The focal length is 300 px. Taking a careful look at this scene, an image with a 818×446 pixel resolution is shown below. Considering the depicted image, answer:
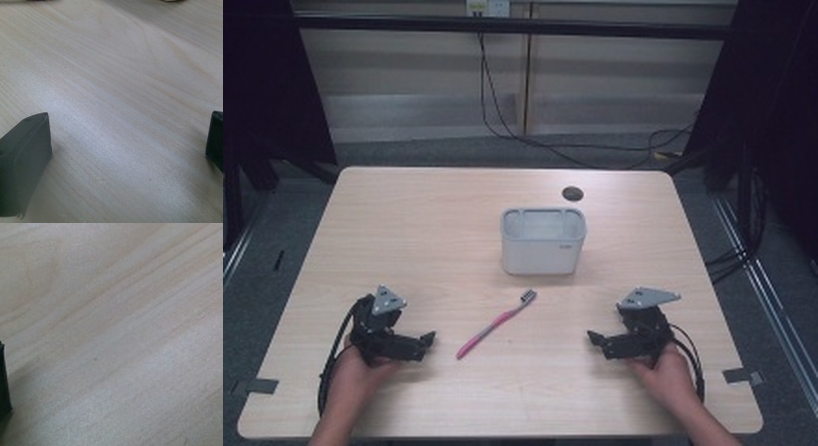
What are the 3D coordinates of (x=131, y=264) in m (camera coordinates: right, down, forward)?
(0.008, -0.029, 0.124)

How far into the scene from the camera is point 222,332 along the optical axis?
110 millimetres

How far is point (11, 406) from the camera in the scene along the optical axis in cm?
10.1

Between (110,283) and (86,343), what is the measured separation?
2.7 centimetres

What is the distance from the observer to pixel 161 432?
0.096 meters

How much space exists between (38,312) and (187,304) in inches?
2.24

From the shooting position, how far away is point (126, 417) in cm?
9.8

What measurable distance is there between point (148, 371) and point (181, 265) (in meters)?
0.048

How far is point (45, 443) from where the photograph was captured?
0.315 ft

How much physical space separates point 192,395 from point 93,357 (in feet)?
0.119

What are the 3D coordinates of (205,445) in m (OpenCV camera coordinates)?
(0.030, 0.035, 0.094)

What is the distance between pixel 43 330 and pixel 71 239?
4.4 centimetres

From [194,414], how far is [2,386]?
2.35 inches

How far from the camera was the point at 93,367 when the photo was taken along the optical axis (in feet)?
0.347

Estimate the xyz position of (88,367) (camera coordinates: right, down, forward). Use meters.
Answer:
(-0.008, 0.011, 0.106)

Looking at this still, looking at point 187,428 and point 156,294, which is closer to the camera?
point 187,428

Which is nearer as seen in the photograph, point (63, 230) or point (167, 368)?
point (167, 368)

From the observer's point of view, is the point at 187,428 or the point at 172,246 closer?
the point at 187,428

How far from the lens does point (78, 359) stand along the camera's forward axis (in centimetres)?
10.7

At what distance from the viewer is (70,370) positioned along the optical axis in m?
0.106

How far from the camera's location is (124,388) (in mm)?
102
